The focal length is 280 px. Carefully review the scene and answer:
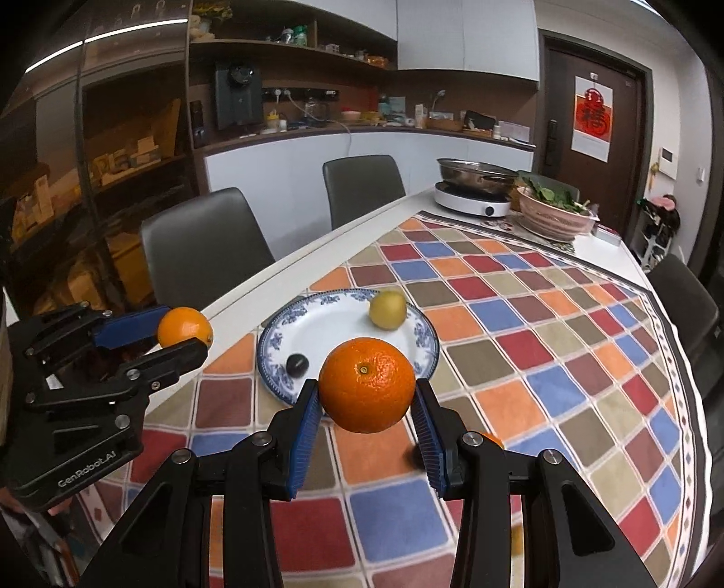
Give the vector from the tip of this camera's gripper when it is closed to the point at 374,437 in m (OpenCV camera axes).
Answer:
(0.007, 0.081, 0.115)

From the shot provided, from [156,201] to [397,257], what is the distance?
103.3cm

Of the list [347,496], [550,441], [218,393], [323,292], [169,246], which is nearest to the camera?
[347,496]

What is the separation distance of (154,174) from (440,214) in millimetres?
1091

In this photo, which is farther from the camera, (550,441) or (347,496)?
(550,441)

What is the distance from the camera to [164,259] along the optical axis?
2.038 feet

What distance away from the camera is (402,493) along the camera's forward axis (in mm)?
199

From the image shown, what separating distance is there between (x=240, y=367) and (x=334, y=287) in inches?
7.85

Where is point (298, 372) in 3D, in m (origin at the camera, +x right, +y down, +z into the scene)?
(-0.072, 0.064, 0.289)

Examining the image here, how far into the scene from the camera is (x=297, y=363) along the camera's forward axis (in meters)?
0.289

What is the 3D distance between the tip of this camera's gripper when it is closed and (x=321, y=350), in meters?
0.210

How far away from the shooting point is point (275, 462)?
0.217 ft

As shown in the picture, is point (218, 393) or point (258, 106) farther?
point (258, 106)

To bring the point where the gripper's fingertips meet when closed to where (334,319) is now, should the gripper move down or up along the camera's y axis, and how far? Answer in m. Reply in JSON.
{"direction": "up", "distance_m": 0.026}

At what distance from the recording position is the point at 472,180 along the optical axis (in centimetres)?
68.4

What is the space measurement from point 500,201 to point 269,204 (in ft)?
2.742

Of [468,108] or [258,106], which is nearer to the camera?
[258,106]

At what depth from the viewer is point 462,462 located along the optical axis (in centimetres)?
6.6

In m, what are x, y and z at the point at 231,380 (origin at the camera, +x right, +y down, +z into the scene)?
(-0.159, 0.080, 0.295)

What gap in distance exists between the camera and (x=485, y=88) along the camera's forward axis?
142.1 cm

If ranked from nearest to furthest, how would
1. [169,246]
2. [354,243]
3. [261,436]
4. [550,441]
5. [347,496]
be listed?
[261,436], [347,496], [550,441], [354,243], [169,246]

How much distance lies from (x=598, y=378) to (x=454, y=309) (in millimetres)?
243

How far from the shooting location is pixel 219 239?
0.730 meters

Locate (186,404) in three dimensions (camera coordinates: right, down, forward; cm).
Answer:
(-20.7, 10.6, 26.0)

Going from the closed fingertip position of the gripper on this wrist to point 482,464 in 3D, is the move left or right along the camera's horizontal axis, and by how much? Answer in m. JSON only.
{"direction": "right", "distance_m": 0.029}

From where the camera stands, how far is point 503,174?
2.045ft

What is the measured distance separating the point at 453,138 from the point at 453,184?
121.1cm
